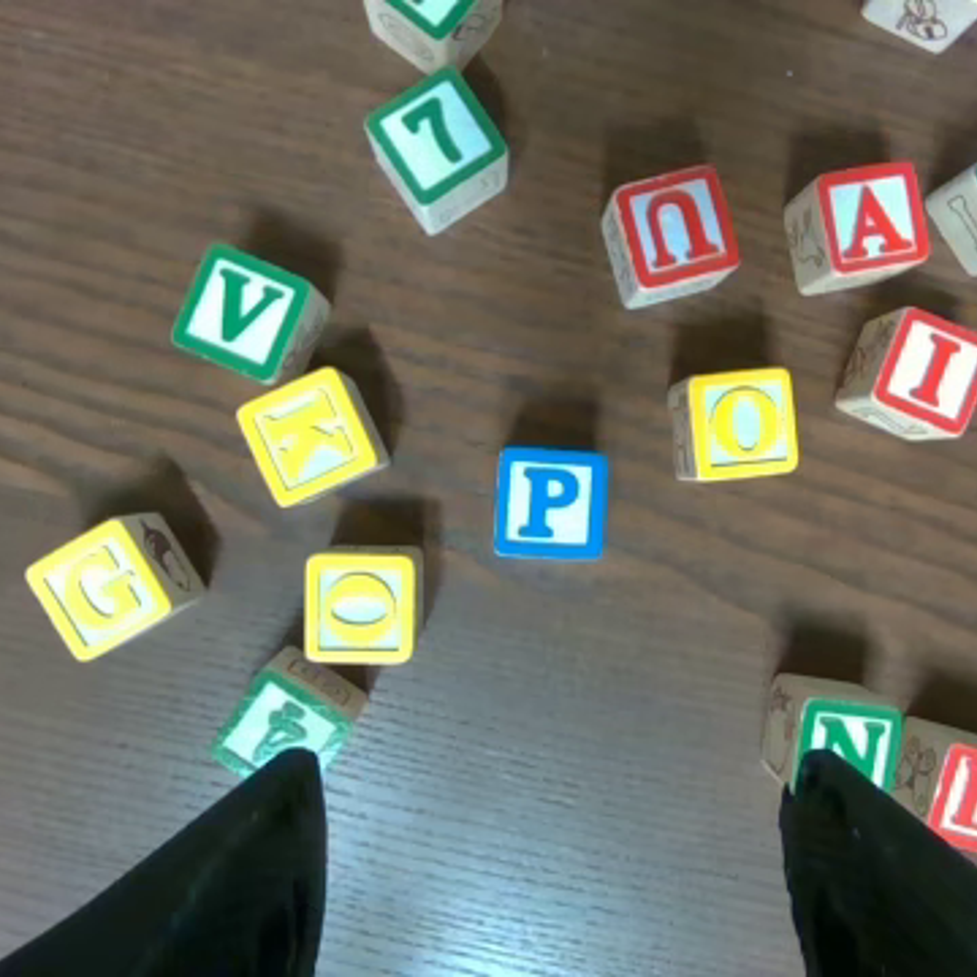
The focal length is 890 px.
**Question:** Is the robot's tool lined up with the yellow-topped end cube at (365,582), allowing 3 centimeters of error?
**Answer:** nope

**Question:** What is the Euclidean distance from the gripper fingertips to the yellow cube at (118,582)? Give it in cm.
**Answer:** 18.4 centimeters

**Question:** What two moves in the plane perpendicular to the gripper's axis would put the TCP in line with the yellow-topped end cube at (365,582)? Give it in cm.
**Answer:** left 5.0 centimeters, down 5.7 centimeters

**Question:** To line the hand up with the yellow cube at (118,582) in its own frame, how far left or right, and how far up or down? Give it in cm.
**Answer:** left 11.6 centimeters, down 5.5 centimeters

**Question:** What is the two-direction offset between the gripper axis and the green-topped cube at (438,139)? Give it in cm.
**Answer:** left 3.0 centimeters, up 5.2 centimeters

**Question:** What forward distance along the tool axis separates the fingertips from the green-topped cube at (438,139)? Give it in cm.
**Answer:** 18.8 centimeters

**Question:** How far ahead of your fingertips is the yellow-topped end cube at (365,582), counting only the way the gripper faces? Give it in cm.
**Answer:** 13.6 centimeters

